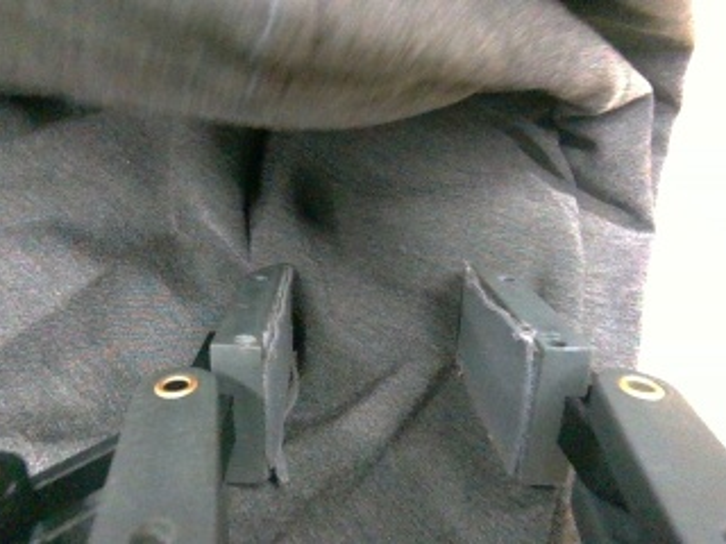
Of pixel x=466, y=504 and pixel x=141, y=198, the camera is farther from pixel x=141, y=198.
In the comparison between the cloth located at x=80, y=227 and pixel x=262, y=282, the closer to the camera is pixel x=262, y=282.
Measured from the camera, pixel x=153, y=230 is 11.7 centimetres away.
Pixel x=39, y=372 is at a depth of 10.0 centimetres.
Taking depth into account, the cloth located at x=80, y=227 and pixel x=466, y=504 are 10.6 centimetres apart.
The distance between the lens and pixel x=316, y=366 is 10.7 centimetres.
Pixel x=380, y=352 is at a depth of 11.0 centimetres.
